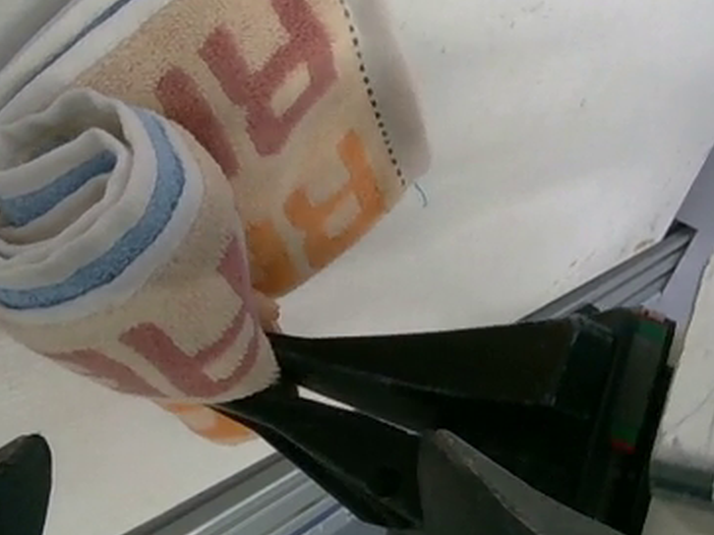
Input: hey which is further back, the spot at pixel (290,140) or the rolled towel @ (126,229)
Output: The spot at pixel (290,140)
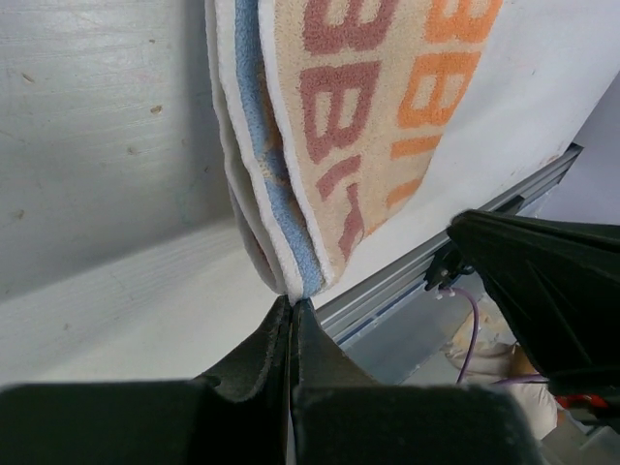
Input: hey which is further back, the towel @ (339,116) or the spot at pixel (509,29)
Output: The spot at pixel (509,29)
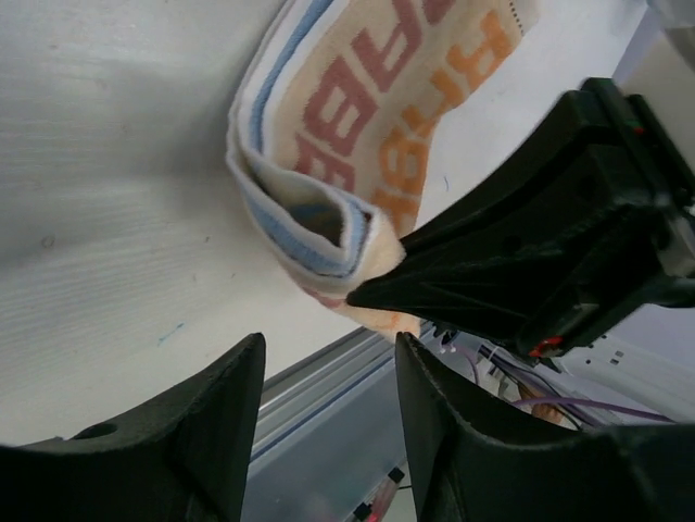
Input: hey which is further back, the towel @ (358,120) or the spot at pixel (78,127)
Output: The towel @ (358,120)
